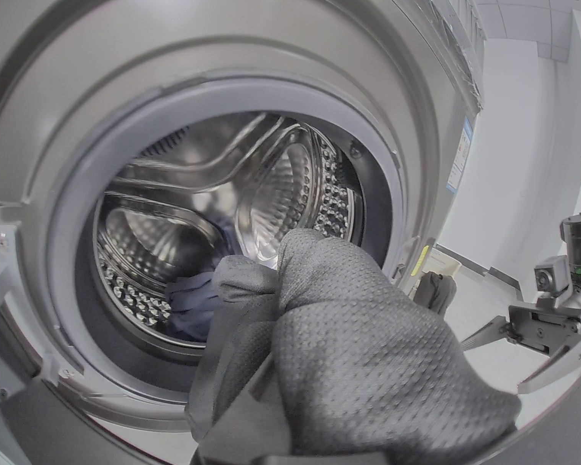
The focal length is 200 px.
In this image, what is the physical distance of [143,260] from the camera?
35.9cm

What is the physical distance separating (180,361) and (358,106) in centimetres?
30.8

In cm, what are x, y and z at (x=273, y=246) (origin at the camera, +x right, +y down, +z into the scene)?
(-4.4, 3.6, 51.7)

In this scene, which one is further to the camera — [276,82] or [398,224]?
[398,224]

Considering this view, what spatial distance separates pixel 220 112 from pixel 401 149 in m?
0.160

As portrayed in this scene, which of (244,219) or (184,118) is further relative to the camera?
(244,219)

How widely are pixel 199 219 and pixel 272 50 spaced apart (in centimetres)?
33.8

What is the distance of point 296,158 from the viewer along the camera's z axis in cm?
44.6

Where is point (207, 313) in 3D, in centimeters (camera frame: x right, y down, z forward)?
(-12.6, 12.1, 27.9)

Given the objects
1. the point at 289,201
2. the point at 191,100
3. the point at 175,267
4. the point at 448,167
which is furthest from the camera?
the point at 289,201

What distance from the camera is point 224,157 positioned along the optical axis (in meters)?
0.348

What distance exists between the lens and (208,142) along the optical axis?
1.079 feet

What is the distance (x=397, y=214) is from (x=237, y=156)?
0.301 m

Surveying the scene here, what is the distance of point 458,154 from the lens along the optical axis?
20.8 centimetres

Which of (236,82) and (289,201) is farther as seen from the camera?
(289,201)

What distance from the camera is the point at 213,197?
36.3 centimetres

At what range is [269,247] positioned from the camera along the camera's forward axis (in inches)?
20.22

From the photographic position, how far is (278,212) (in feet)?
1.607

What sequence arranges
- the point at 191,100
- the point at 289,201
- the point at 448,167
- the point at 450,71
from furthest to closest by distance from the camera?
the point at 289,201 → the point at 448,167 → the point at 450,71 → the point at 191,100

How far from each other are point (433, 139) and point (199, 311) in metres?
0.383

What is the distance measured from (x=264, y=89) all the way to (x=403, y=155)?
0.483 ft

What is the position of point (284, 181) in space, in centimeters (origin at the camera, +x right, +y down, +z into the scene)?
(-1.5, -12.0, 45.8)

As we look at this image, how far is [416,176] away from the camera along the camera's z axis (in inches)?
7.49
